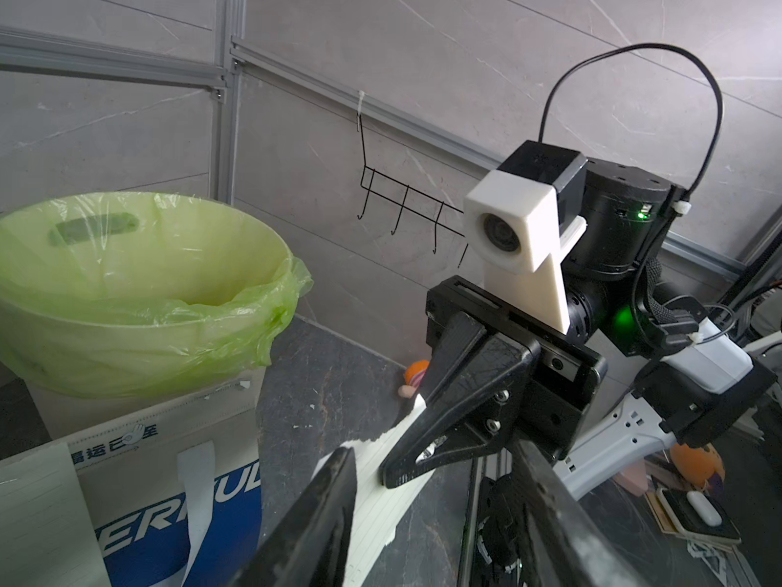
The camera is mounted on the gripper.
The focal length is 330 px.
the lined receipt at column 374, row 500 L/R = left
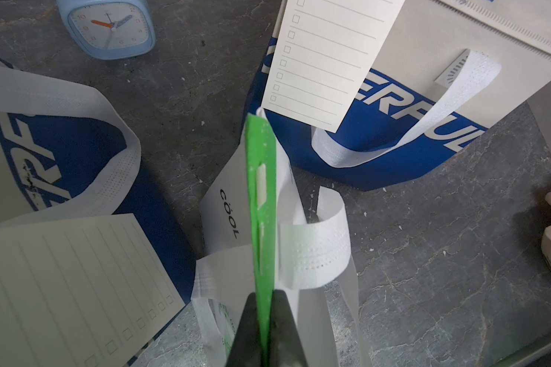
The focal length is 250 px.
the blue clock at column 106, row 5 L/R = left
